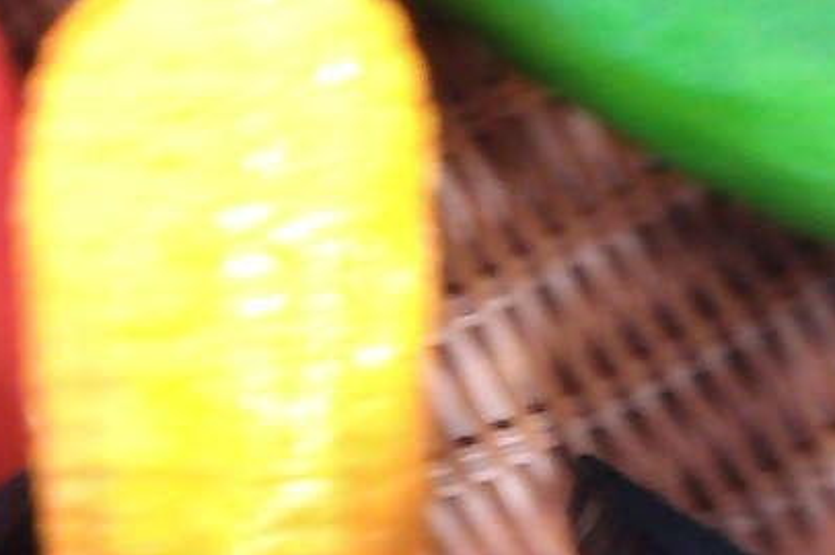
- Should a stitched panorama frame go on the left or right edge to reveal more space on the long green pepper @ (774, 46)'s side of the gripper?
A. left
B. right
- B. right
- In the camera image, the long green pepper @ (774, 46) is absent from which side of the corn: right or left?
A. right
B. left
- B. left
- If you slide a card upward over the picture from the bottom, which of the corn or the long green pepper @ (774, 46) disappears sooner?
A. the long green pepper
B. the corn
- B. the corn
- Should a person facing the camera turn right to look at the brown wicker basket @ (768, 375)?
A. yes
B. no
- B. no
